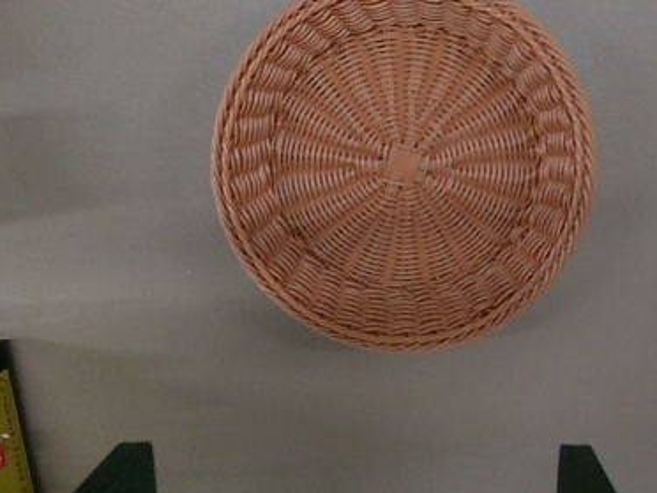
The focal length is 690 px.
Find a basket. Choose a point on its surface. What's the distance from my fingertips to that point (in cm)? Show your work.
Where the fingertips would meet: at (362, 455), depth ≈ 16.3 cm
Basket: at (405, 138), depth ≈ 56.0 cm
Forward = object depth − fingertip depth = 56.0 − 16.3 = 39.7 cm
Right of the fingertips ≈ 0.6 cm
Down from the fingertips ≈ -13.1 cm
Straight-line distance = √(forward² + right² + down²) = √(39.7² + 0.6² + (-13.1)²) = 41.8 cm
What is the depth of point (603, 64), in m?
0.558
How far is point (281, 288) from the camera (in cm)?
54.7
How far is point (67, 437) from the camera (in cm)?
63.0
